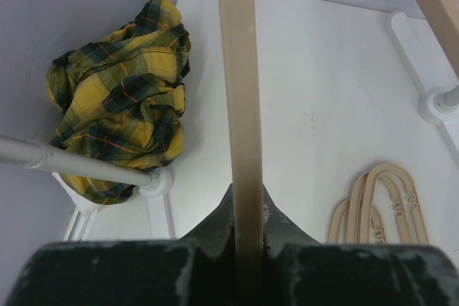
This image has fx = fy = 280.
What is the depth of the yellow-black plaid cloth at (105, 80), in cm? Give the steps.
True span ~ 20.7 cm
Edges: (47, 76), (183, 87)
Apparent span = sqrt((183 - 47)**2 + (87 - 76)**2) = 136 px
Depth = focal length * true span / apparent span = 280 * 20.7 / 136 = 42.6 cm
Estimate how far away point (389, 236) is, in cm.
44.1
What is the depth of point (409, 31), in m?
0.486
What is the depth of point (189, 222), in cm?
47.8
